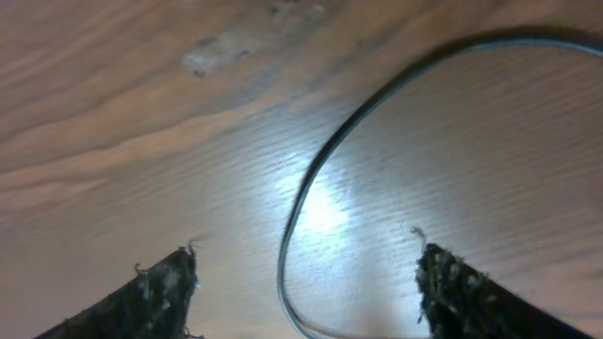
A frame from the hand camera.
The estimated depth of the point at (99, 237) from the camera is 244 mm.
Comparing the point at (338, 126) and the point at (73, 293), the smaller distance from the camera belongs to the point at (338, 126).
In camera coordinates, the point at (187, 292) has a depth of 95 mm.
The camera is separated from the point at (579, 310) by 219 mm.
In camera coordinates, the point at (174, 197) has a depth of 216 mm.
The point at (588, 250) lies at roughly 196 mm from the camera.
